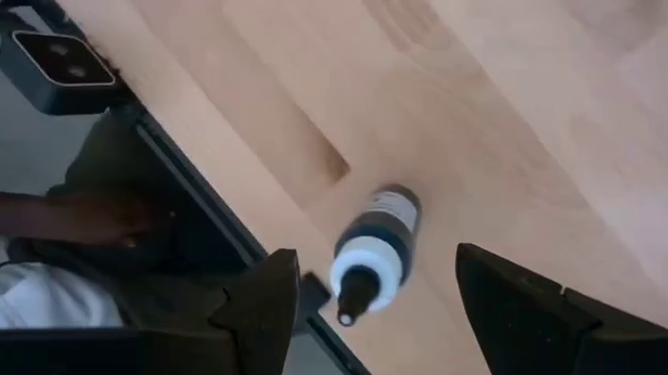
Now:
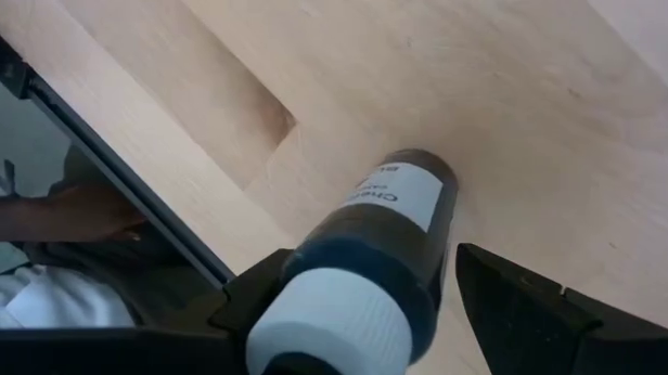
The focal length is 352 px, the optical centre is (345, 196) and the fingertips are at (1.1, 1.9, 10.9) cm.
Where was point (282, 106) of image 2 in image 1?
[342, 160]
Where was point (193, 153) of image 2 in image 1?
[267, 183]
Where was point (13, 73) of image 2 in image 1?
[130, 111]
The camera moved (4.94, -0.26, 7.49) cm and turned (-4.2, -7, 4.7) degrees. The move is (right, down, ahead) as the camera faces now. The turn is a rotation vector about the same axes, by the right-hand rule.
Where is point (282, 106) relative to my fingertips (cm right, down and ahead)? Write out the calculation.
Match in image 1: (342, 160)
Lens distortion: small
Without the rotation = (342, 160) rotated by (4.2, 7, -4.7) degrees = (381, 132)
Disparity in x = 381 - 282 = 99 px
Pixels from centre = 381 - 345 = 36 px
Depth = (focal length * move right - pixels from centre * move ahead) / disparity = (352 * 4.94 - 36 * 7.49) / 99 = (1738.88 - 269.64) / 99 = 1469.24 / 99 = 14.8 cm
Right of the camera = (x - centre x) * depth / focal length = (282 - 345) * 14.8 / 352 = -2.6 cm
Down from the camera = (y - centre y) * depth / focal length = (106 - 196) * 14.8 / 352 = -3.8 cm
Offset = (right, down, depth) - fingertips = (-2.6, -3.8, 14.8) - (1.1, 1.9, 10.9) = (-3.7, -5.7, 3.9) cm
Between the fingers? no
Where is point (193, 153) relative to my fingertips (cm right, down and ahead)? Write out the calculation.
Match in image 1: (267, 183)
Lens distortion: small
Without the rotation = (267, 183) rotated by (4.2, 7, -4.7) degrees = (309, 162)
Disparity in x = 309 - 193 = 116 px
Pixels from centre = 309 - 345 = -36 px
Depth = (focal length * move right - pixels from centre * move ahead) / disparity = (352 * 4.94 - (-36) * 7.49) / 116 = (1738.88 - (-269.64)) / 116 = 2008.52 / 116 = 17.3 cm
Right of the camera = (x - centre x) * depth / focal length = (193 - 345) * 17.3 / 352 = -7.5 cm
Down from the camera = (y - centre y) * depth / focal length = (153 - 196) * 17.3 / 352 = -2.1 cm
Offset = (right, down, depth) - fingertips = (-7.5, -2.1, 17.3) - (1.1, 1.9, 10.9) = (-8.6, -4.0, 6.4) cm
Between the fingers? no
